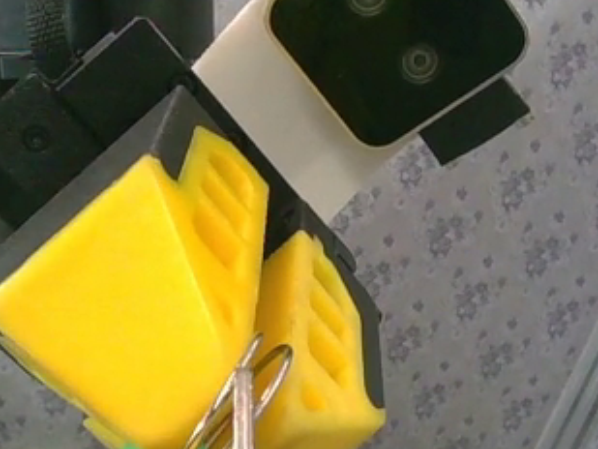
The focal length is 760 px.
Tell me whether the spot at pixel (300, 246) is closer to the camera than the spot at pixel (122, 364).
no

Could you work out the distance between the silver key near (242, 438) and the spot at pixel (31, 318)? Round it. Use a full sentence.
The spot at pixel (31, 318) lies at a distance from the silver key near (242, 438) of about 4 centimetres.

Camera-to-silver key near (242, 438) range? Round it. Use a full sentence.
The silver key near (242, 438) has a depth from the camera of 8 centimetres.

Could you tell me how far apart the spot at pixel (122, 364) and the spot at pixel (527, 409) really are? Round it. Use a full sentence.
The spot at pixel (122, 364) and the spot at pixel (527, 409) are 89 centimetres apart.

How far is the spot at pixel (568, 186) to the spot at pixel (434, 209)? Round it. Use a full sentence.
The actual distance between the spot at pixel (568, 186) and the spot at pixel (434, 209) is close to 15 centimetres.

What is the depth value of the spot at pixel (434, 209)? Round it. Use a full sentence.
The camera is separated from the spot at pixel (434, 209) by 78 centimetres.

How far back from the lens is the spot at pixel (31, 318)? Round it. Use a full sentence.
Along the camera's viewing axis, the spot at pixel (31, 318) is 10 centimetres out.

